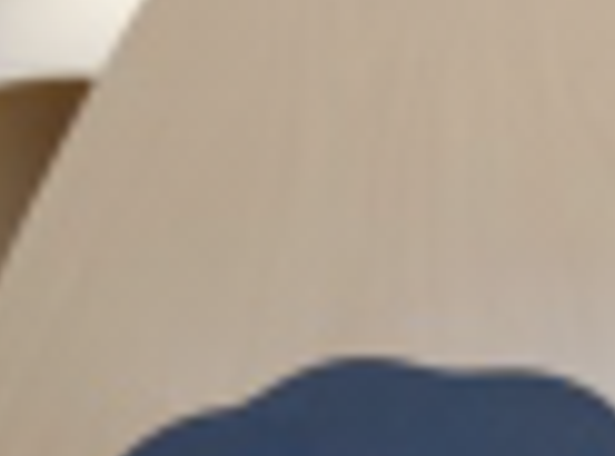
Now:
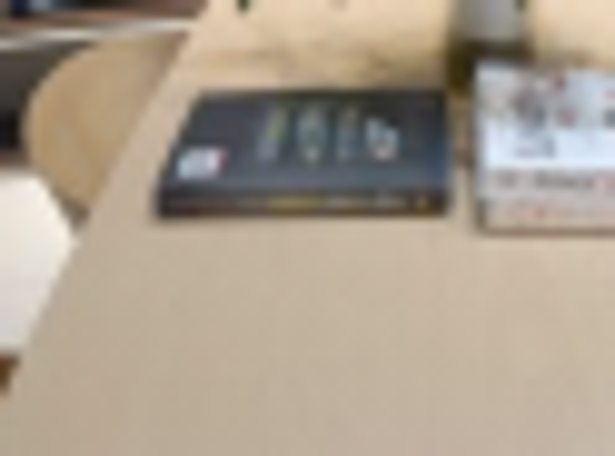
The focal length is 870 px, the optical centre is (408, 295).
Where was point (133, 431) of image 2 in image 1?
[315, 185]
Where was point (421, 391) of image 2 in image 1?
out of view
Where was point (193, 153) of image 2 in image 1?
out of view
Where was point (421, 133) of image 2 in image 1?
out of view
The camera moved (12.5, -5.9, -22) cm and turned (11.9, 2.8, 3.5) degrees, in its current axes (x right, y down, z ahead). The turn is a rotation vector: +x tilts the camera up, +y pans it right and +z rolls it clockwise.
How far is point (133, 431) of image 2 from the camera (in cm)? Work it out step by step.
In image 1: (315, 185)
Lens distortion: too large to triangulate
Depth by eye ≈ 52.6 cm
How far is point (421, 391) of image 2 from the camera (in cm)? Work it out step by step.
In image 1: out of view, so can't triangulate
Depth by eye ≈ 55.2 cm
